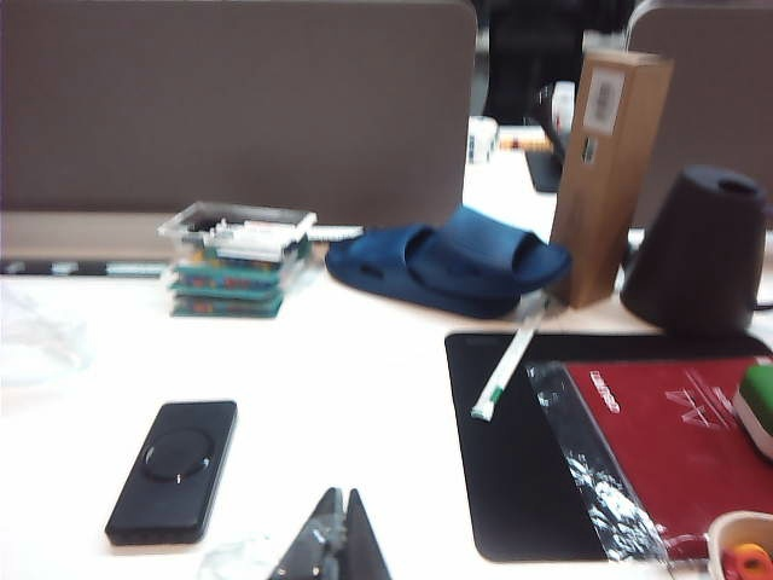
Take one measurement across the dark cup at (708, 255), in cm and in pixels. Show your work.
Physical span: about 18.7 cm
Opposite edges: (670, 332), (747, 178)
Span in pixels = sqrt((747 - 670)^2 + (332 - 178)^2) = 172 px
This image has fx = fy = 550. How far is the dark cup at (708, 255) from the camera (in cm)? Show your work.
Distance from the camera = focal length * physical span / span in pixels = 550 * 18.7 / 172 = 59.8 cm
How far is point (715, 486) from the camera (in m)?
0.44
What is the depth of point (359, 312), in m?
0.68
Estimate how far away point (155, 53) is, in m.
0.72
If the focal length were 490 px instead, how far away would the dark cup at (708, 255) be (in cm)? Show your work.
Distance from the camera = focal length * physical span / span in pixels = 490 * 18.7 / 172 = 53.3 cm
